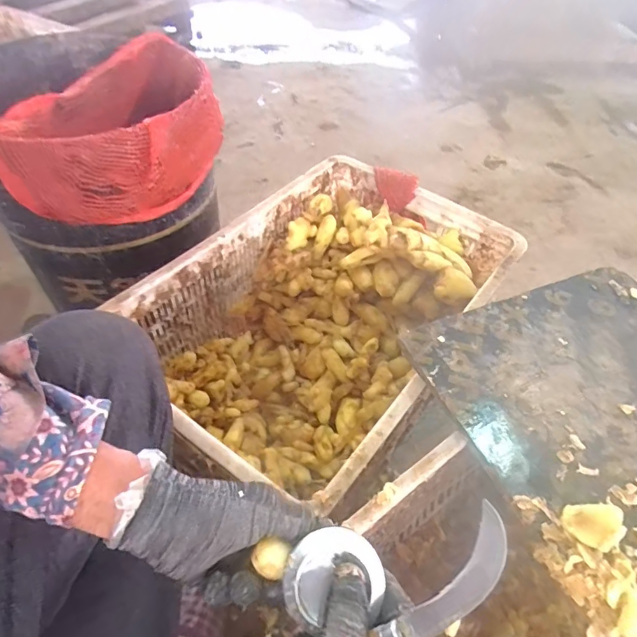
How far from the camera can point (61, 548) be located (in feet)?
1.065

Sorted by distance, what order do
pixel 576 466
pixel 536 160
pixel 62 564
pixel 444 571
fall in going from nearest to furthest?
1. pixel 62 564
2. pixel 444 571
3. pixel 576 466
4. pixel 536 160

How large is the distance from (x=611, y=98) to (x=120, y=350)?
2.145 metres

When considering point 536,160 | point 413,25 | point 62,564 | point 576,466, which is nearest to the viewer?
point 62,564

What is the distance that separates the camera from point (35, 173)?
1.712 feet

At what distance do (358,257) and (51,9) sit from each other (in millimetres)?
1794

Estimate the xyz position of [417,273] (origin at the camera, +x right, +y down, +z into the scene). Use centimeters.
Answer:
(15.0, -6.8, 69.7)

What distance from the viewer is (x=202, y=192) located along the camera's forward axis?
68.7 cm

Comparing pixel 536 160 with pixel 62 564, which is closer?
pixel 62 564

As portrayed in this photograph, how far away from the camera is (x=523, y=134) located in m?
1.486

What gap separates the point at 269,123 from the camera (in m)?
1.432

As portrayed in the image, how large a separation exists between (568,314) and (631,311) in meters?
0.077

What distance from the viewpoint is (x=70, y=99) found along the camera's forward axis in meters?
0.635

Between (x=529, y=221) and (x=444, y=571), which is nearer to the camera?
(x=444, y=571)

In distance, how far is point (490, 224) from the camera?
69.3cm

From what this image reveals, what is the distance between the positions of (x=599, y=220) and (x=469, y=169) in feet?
1.202

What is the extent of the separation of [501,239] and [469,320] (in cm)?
22.9

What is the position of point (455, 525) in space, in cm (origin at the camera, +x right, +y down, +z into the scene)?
(11.5, 17.4, 38.6)

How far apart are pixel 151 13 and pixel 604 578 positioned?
81.36 inches

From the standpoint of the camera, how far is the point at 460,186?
4.138 feet

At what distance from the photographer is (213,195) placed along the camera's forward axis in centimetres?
74.1

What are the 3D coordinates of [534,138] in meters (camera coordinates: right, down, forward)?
(0.686, -0.573, 1.464)
